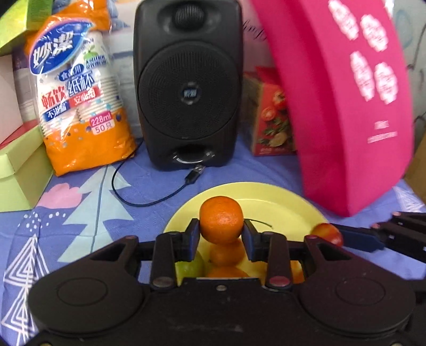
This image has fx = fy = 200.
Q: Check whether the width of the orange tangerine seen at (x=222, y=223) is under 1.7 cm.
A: No
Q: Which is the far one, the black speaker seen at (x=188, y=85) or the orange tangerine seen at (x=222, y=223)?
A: The black speaker
